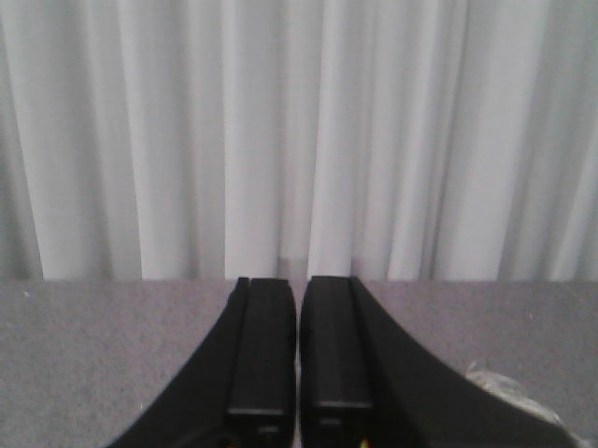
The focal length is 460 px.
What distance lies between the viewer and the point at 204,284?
73.3 cm

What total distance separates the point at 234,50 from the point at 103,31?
0.188 metres

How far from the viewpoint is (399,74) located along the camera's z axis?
25.76 inches

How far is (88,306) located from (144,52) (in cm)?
37.2

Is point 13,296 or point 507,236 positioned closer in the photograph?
point 13,296

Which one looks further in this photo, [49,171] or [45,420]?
[49,171]

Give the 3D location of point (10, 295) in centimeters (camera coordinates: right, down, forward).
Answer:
(-43.5, 13.9, 69.5)

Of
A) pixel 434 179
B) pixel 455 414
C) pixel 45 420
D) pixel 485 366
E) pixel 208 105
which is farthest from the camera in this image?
pixel 434 179

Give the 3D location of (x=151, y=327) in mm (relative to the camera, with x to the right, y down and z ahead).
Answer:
(-203, 170, 631)

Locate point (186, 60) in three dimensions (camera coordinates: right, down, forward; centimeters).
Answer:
(-16.1, -20.4, 65.5)

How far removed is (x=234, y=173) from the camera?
683 mm

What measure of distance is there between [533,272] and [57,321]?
73.4 cm

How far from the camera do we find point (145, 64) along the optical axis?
633 mm

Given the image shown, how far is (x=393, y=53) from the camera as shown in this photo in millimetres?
648

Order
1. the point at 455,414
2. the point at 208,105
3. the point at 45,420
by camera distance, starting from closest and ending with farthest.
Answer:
the point at 455,414, the point at 45,420, the point at 208,105

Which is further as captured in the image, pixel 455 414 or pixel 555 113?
pixel 555 113

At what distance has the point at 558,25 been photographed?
64.5cm

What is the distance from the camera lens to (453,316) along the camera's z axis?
0.669 meters

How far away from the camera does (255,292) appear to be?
0.107m

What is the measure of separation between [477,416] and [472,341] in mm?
610

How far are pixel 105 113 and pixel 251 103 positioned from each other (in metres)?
0.222

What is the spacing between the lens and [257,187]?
70.1 centimetres

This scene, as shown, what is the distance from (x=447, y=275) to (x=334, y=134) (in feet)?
0.997
